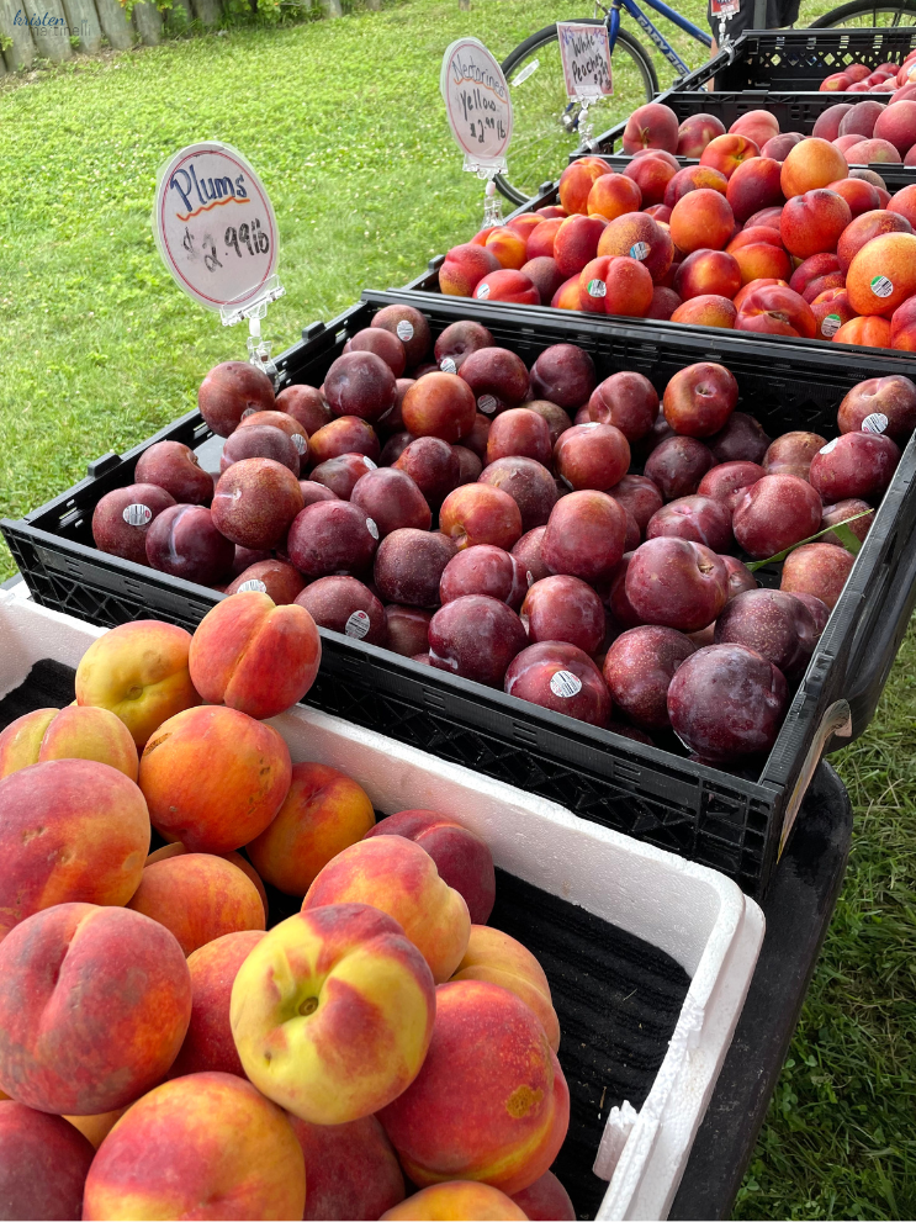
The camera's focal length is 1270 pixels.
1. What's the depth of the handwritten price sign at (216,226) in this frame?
4.2ft
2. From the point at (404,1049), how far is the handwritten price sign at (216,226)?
2.8ft
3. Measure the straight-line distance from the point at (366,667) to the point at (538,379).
1.4ft
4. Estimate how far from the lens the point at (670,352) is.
4.2ft
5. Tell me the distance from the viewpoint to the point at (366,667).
3.4ft
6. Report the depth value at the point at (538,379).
4.3ft
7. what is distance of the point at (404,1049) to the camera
2.7ft
